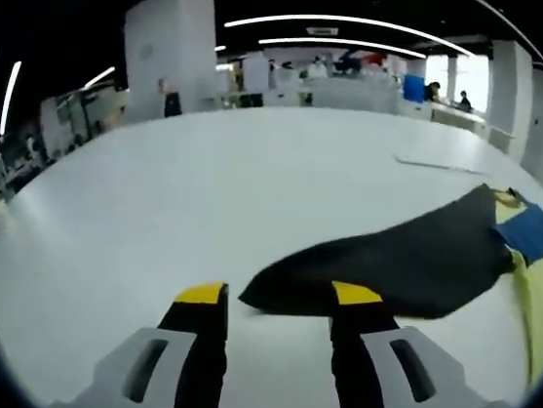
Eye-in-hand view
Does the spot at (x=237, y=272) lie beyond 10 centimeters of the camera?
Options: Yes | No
Yes
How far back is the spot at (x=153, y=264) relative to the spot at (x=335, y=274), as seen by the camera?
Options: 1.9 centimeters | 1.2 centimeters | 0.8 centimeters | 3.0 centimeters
3.0 centimeters
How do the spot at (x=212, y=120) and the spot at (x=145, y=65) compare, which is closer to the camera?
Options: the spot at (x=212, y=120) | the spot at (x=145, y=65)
the spot at (x=212, y=120)
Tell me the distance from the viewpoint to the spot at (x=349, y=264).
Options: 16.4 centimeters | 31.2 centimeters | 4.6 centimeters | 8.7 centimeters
16.4 centimeters
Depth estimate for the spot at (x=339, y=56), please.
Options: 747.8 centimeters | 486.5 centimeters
486.5 centimeters
